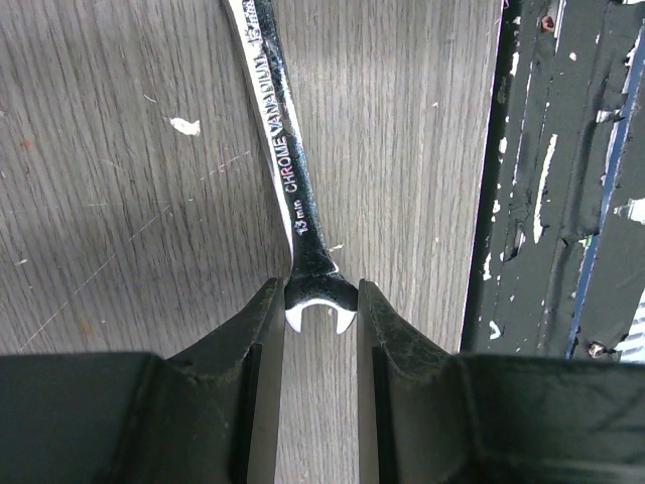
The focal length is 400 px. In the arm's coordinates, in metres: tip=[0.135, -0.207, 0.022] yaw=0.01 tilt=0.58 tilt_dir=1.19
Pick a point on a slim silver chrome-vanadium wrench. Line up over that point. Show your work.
Slim silver chrome-vanadium wrench: at (292, 151)
Going straight down, the gripper lands at: (316, 288)
Offset right in the image ≈ -0.008 m
Offset up in the image ≈ 0.051 m
Image right, in the arm's axes = (cos(yaw), sin(yaw)) = (cos(0.01), sin(0.01)) = (1.000, 0.010)
Image up, in the arm's axes = (-sin(yaw), cos(yaw)) = (-0.010, 1.000)
Move = offset right * image right + offset up * image up = -0.008 * (1.000, 0.010) + 0.051 * (-0.010, 1.000) = (-0.009, 0.051) m
Target = tip + move = (0.135, -0.207) + (-0.009, 0.051) = (0.126, -0.156) m
Length of the move = sqrt((-0.009)^2 + 0.051^2) = 0.052 m
Lined up already (within 0.02 m)? 0.052 >= 0.02, so no
